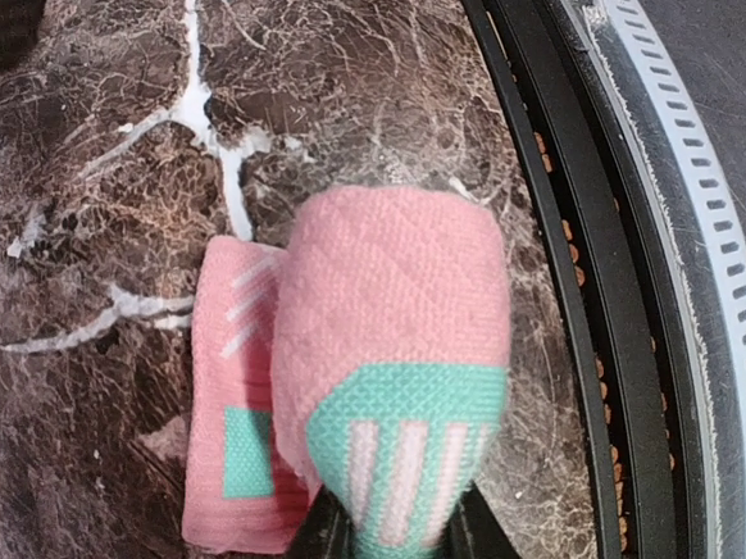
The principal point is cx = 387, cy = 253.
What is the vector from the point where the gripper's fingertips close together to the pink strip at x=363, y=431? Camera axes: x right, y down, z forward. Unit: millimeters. (-6, -22, -21)
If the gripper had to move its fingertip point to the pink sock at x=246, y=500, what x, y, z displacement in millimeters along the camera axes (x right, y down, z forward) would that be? (-37, 10, 4)
